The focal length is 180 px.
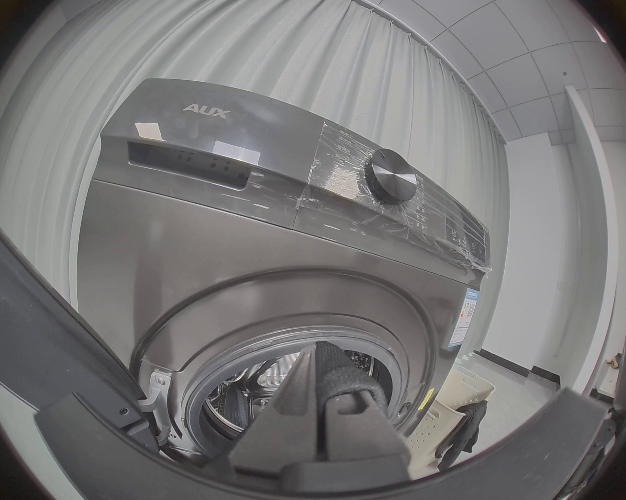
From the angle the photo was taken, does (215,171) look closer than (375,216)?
Yes

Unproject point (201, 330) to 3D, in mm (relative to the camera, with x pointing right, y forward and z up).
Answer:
(-109, 147, -78)

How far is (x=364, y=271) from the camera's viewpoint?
17.8 centimetres

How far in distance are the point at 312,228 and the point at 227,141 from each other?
0.105 metres

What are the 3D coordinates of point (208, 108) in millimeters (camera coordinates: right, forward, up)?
(-96, 122, 130)

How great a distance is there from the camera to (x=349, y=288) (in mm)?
186

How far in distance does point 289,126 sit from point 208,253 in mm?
136

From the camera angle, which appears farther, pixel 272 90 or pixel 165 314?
pixel 272 90

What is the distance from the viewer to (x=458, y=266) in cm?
22.8

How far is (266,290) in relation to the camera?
0.532ft

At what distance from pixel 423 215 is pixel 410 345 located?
18.9 cm

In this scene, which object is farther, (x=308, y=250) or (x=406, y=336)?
(x=406, y=336)

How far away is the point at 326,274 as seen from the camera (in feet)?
0.576

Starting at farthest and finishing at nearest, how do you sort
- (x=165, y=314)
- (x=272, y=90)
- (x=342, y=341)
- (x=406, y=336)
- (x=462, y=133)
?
(x=462, y=133) > (x=272, y=90) > (x=406, y=336) > (x=342, y=341) > (x=165, y=314)

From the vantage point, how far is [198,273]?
136mm

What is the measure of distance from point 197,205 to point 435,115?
1.575 m

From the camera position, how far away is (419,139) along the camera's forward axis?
0.887 meters

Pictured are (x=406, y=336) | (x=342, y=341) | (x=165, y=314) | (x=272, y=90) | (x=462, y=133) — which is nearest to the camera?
(x=165, y=314)

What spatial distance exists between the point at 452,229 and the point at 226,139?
11.46 inches

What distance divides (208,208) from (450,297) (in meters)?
0.333

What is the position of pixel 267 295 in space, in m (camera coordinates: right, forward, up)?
(-0.043, 0.163, -0.043)

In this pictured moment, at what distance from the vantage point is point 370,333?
0.656 ft

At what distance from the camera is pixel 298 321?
17.5cm
